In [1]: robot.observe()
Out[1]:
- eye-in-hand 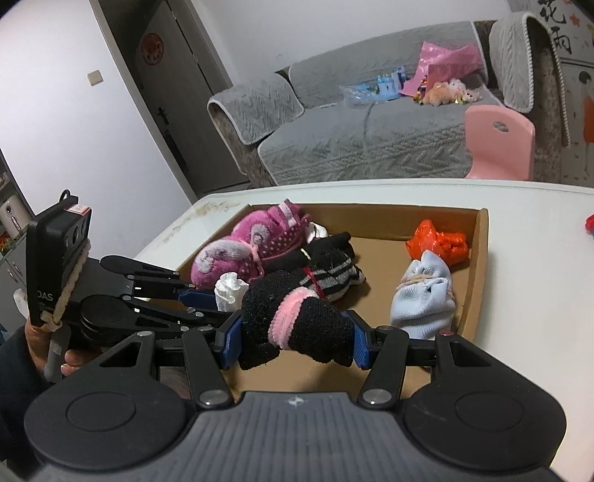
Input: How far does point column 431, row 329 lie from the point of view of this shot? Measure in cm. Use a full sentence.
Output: The camera sees point column 431, row 329 at a depth of 16.2 cm.
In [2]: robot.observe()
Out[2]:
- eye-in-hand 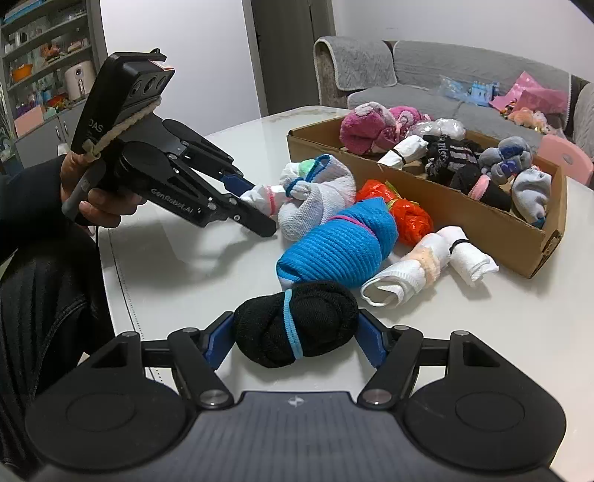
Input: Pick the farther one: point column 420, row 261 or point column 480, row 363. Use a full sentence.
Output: Comparing point column 480, row 363 and point column 420, row 261, the more distant object is point column 420, row 261.
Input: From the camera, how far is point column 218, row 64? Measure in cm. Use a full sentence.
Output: Point column 218, row 64 has a depth from the camera of 128.4 cm.
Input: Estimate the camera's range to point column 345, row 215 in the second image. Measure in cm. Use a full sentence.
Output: Point column 345, row 215 in the second image lies at roughly 18.2 cm from the camera.
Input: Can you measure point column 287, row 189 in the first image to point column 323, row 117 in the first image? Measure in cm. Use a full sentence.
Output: From point column 287, row 189 in the first image to point column 323, row 117 in the first image it is 94.8 cm.
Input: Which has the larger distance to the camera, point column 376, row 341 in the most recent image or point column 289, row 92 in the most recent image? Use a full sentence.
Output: Of point column 376, row 341 in the most recent image and point column 289, row 92 in the most recent image, the more distant from the viewpoint is point column 289, row 92 in the most recent image.
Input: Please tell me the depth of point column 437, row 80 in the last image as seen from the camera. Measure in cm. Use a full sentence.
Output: From the lens, point column 437, row 80 in the last image is about 126.4 cm away.
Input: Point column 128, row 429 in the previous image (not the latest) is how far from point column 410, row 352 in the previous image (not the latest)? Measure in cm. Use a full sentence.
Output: Point column 128, row 429 in the previous image (not the latest) lies at a distance from point column 410, row 352 in the previous image (not the latest) of about 8.8 cm.
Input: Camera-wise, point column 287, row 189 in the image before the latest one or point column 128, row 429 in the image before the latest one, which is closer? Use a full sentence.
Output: Comparing point column 287, row 189 in the image before the latest one with point column 128, row 429 in the image before the latest one, the nearer to the camera is point column 128, row 429 in the image before the latest one.
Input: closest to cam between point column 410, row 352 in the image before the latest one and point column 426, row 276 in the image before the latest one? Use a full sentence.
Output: Comparing point column 410, row 352 in the image before the latest one and point column 426, row 276 in the image before the latest one, the smaller distance from the camera belongs to point column 410, row 352 in the image before the latest one.
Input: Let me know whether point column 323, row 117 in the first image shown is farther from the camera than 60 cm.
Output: Yes.
